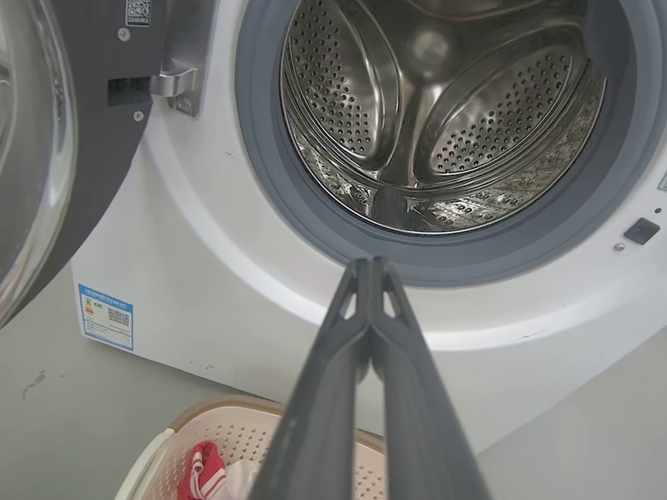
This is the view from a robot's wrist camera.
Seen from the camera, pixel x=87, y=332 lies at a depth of fifty-six centimetres.
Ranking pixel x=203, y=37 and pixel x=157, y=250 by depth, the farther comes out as pixel x=157, y=250.
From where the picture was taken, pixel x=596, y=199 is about thirty-one centimetres away.
